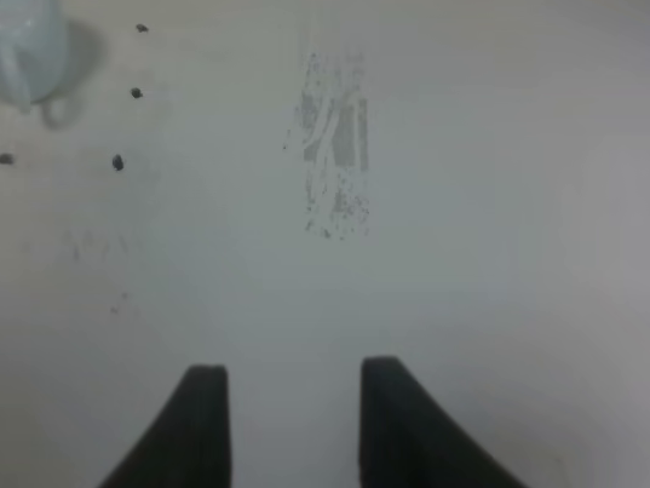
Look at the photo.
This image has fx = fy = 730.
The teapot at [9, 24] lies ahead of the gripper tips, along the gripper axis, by 356mm.
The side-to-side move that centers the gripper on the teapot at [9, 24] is 155mm left.
